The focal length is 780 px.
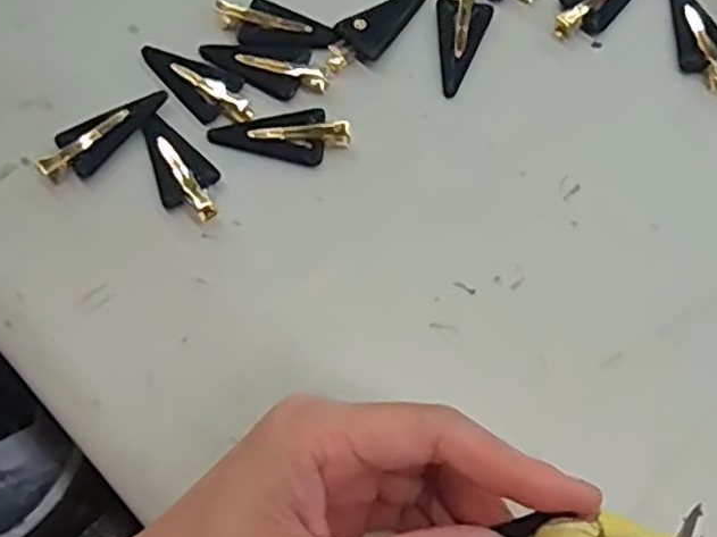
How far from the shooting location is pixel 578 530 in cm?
21.6

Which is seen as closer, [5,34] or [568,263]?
[568,263]

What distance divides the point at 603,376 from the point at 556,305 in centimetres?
3.2

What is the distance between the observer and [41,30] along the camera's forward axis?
1.204 ft

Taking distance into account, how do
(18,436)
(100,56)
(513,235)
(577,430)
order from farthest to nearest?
(18,436), (100,56), (513,235), (577,430)

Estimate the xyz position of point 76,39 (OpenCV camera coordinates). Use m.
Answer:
(-0.130, -0.106, 0.363)

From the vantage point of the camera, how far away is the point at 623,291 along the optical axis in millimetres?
309

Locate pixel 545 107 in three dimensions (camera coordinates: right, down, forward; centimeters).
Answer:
(8.3, -7.1, 33.9)

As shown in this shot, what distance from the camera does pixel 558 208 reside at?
1.057 feet

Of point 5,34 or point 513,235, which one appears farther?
point 5,34

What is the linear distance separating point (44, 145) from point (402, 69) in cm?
16.2

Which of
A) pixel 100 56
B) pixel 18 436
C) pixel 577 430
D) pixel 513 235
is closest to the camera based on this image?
pixel 577 430

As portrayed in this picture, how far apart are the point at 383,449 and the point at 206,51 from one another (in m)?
0.217

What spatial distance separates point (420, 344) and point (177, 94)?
0.515 ft

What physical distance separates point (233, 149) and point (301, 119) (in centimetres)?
3.2

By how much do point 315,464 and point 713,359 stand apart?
0.164m

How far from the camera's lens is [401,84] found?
0.347 metres

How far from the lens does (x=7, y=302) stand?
0.317 metres

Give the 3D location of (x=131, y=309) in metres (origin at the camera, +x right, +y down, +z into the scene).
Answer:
(-0.090, 0.016, 0.314)

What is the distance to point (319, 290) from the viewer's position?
12.36 inches

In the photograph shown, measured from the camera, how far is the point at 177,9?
366 mm

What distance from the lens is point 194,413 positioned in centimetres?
29.8
